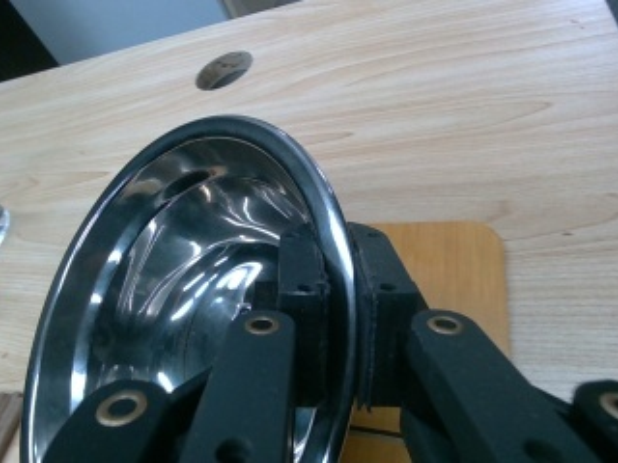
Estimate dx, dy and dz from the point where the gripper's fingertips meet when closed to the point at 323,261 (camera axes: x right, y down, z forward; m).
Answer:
(-0.002, 0.000, -0.023)

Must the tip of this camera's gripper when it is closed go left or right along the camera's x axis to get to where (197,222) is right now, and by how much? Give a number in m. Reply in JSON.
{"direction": "left", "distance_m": 0.050}

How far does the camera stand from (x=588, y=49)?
22.0 centimetres

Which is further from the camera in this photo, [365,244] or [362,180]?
[362,180]

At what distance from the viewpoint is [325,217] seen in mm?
92

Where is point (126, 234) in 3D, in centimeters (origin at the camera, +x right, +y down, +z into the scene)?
(-7.5, 0.1, 17.1)

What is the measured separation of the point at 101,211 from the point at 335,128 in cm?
13.7

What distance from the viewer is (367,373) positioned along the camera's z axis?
0.269 ft

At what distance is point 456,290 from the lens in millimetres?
163

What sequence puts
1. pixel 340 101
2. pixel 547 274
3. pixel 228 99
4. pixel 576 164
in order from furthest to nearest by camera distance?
1. pixel 228 99
2. pixel 340 101
3. pixel 576 164
4. pixel 547 274

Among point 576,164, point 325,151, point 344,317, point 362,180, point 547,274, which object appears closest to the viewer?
point 344,317

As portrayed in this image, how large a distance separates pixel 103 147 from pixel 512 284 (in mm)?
296

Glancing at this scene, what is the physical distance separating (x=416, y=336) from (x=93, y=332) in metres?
0.142

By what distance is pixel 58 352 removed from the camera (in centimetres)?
15.5

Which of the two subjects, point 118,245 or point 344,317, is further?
point 118,245

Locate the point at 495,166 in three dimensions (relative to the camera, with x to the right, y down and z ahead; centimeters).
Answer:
(8.5, -3.0, 19.4)

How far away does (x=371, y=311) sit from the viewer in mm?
81

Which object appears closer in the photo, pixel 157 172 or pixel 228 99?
pixel 157 172

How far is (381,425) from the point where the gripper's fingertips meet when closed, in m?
0.056

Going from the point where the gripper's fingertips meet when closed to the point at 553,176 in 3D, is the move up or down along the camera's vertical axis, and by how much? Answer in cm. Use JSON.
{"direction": "up", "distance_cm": 3.0}

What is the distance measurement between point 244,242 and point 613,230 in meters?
0.140

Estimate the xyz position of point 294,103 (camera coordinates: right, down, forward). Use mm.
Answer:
(-10, -84, 273)

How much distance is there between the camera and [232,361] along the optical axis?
60 millimetres

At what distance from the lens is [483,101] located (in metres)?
0.221

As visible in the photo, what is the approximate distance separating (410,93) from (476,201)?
0.089m

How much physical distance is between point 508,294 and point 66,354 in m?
0.169

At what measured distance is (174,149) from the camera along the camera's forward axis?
0.516 feet
